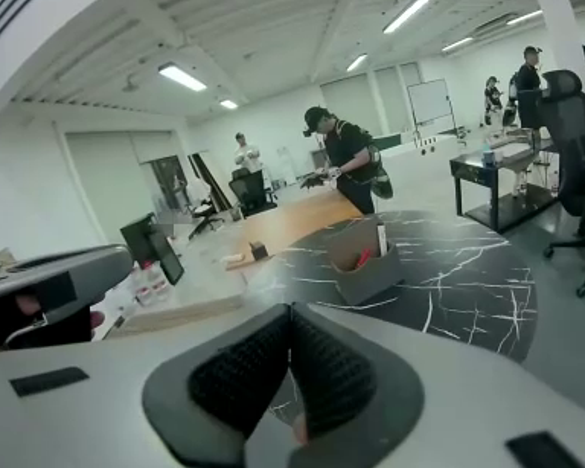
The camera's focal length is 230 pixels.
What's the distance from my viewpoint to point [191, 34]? approx. 186 centimetres
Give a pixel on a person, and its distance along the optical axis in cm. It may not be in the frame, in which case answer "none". [345, 159], 196 centimetres
